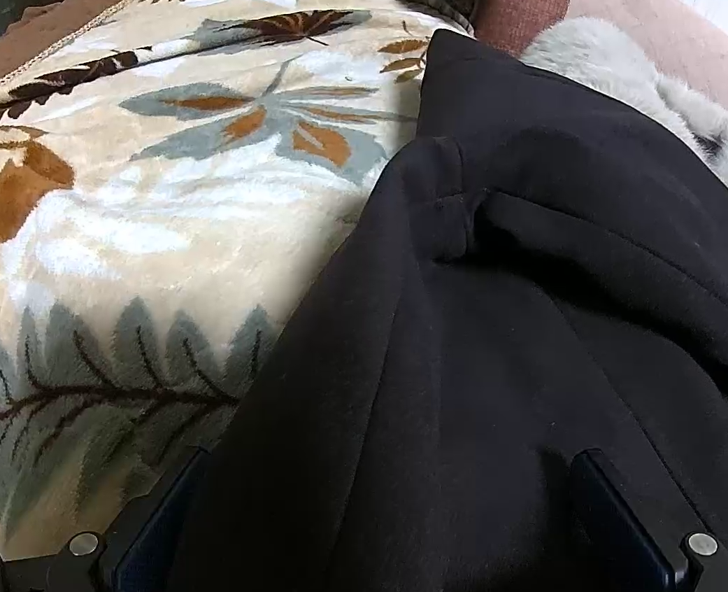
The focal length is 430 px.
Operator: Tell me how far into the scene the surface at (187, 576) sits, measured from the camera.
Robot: 6.6 cm.
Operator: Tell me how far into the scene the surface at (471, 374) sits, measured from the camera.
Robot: 11.2 cm.
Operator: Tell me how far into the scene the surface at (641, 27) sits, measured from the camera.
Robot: 30.6 cm.
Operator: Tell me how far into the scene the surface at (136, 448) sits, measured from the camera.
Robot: 9.7 cm.
